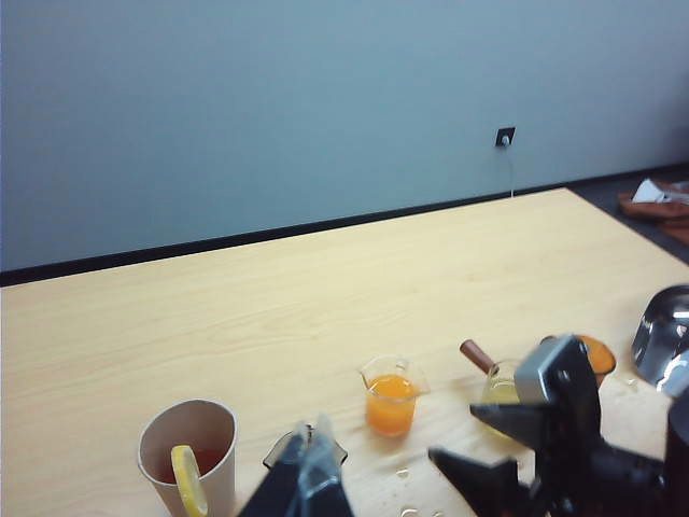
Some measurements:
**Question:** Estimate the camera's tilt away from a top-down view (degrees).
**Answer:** 55°

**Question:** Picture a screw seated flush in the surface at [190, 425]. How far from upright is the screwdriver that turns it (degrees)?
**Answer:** 81°

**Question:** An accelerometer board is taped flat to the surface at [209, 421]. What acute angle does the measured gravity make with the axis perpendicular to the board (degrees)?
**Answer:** 80°

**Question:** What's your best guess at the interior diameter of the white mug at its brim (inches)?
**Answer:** 3 inches

